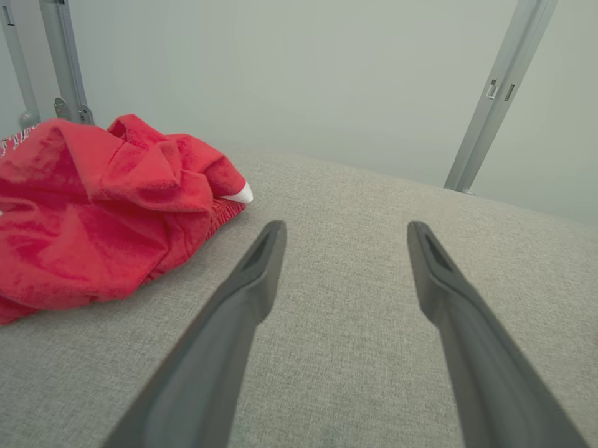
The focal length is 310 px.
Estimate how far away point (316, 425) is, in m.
0.17
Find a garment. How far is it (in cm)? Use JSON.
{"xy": [97, 204], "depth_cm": 17.5}
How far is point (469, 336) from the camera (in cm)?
6.6
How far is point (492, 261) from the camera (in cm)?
30.5
